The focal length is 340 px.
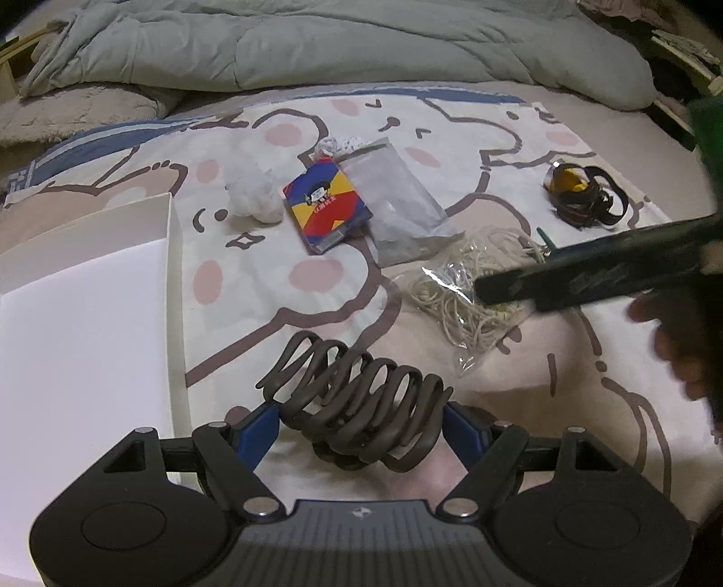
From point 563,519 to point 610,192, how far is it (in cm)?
47.6

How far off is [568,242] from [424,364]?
0.786 ft

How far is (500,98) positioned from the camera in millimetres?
510

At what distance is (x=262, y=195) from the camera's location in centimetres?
28.1

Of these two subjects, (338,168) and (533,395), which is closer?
(533,395)

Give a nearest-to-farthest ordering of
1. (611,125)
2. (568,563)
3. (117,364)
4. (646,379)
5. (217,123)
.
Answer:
(568,563) → (117,364) → (646,379) → (217,123) → (611,125)

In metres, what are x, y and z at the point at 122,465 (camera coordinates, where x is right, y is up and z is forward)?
(-0.066, -0.037, 0.071)

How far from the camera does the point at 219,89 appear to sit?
461 mm

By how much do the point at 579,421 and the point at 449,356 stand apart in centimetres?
12.0

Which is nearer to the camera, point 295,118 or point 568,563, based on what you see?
point 568,563

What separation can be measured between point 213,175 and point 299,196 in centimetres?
12.9

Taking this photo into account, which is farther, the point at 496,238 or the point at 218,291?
the point at 496,238

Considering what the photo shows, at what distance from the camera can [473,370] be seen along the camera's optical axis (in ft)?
0.775

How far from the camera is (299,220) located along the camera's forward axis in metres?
0.296

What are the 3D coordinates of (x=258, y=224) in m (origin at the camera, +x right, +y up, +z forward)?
(-0.098, 0.102, 0.303)

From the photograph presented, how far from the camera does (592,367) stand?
0.241 m

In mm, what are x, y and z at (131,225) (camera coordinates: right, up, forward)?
(-224, 104, 263)

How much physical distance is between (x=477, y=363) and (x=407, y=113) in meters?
0.374

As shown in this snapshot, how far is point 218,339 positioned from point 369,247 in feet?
0.496

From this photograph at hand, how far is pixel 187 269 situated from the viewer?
0.901 ft

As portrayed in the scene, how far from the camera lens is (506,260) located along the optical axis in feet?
0.958

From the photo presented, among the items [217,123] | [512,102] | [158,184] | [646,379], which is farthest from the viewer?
[512,102]

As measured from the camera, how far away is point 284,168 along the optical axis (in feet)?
1.139
